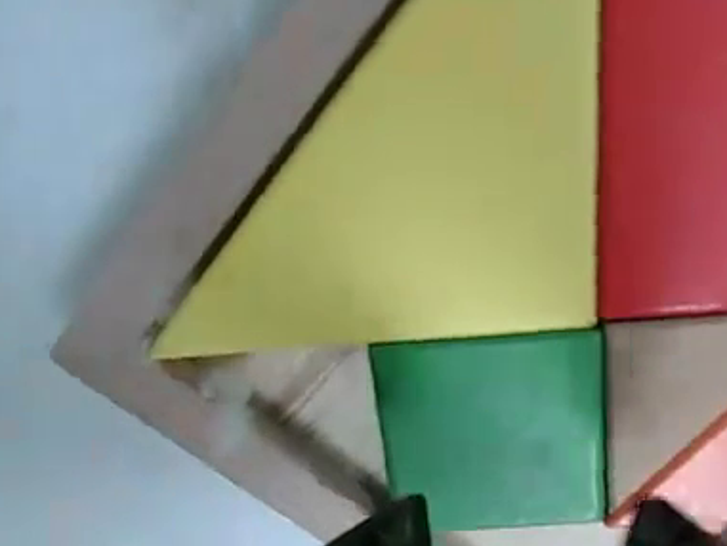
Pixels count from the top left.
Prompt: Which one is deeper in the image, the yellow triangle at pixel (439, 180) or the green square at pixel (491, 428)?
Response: The green square.

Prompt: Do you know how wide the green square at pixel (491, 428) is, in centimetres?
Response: 4.0 centimetres.

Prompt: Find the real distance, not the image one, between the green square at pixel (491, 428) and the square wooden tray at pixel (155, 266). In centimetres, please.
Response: 6.3 centimetres.

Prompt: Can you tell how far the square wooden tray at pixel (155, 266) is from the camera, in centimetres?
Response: 14.3 centimetres.

